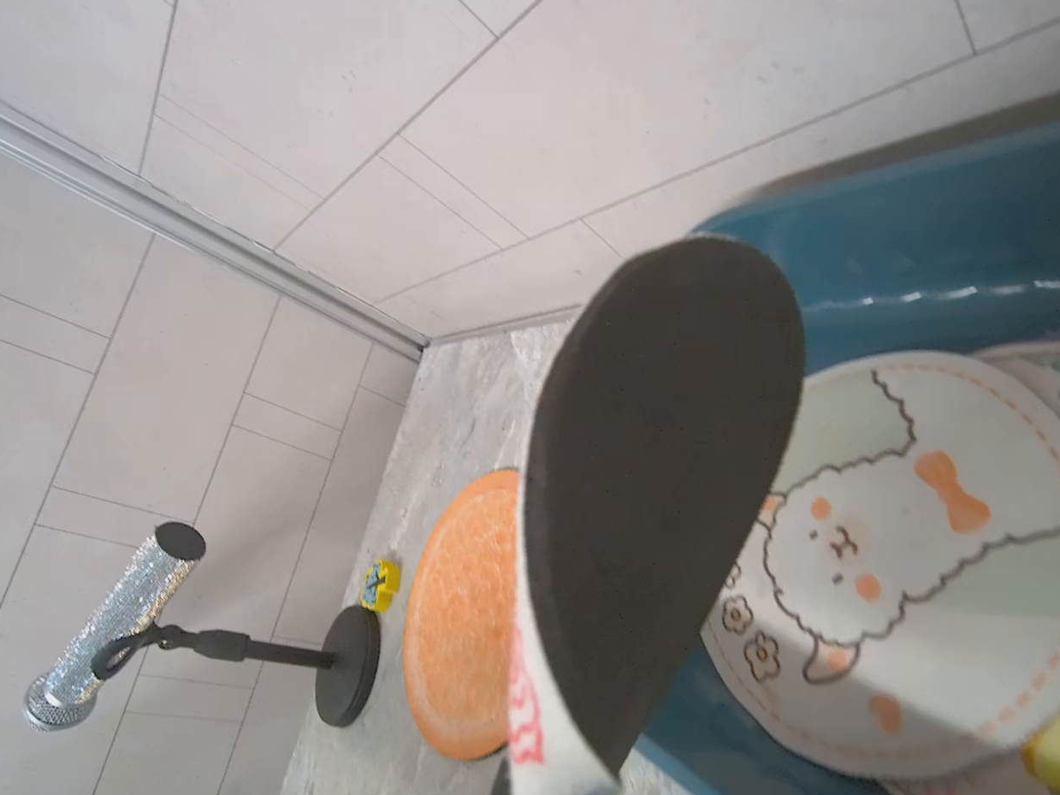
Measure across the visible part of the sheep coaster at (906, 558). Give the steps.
True size ~ 17.0 cm
Edge pixels: (845, 773), (1009, 376)
Apparent size = sqrt((1009 - 845)**2 + (773 - 376)**2) = 430 px
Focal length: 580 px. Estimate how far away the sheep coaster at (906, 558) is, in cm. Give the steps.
Distance = focal length * true size / apparent size = 580 * 17.0 / 430 = 22.9 cm
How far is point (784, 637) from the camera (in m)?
0.274
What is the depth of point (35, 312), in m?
0.576
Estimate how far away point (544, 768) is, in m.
0.073
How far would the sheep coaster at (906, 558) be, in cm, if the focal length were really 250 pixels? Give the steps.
Distance = focal length * true size / apparent size = 250 * 17.0 / 430 = 9.9 cm
